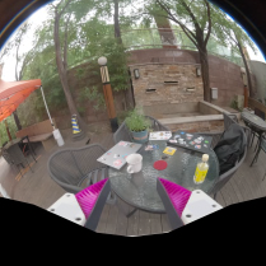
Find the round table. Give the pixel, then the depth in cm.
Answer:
(153,185), 54.1 cm

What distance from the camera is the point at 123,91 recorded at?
334.5cm

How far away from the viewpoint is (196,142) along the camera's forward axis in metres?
0.793

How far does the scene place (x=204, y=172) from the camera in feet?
1.430

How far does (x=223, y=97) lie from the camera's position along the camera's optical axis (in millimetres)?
3421

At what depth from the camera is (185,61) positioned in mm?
2997

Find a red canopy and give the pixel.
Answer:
[13,98]

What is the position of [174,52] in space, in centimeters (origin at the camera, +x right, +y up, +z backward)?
(145.9, 281.1, -289.2)

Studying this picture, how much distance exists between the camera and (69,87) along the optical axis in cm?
297.4

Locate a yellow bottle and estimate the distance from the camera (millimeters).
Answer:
[201, 170], 441 millimeters

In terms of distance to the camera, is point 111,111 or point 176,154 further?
point 111,111

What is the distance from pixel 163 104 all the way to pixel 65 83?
3.254 metres

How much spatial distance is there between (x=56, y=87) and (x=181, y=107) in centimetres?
444.8

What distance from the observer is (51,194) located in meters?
1.277

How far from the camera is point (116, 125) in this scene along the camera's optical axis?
10.050ft

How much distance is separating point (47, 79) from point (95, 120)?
8.358ft

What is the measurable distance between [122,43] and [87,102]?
7.158 feet

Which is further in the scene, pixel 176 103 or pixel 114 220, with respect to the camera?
pixel 176 103

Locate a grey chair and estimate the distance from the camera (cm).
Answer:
[74,163], 106.4 cm

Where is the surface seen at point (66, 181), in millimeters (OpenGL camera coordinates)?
(-680, -492, -911)

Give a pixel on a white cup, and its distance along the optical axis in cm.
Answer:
(135,163), 61.3 cm
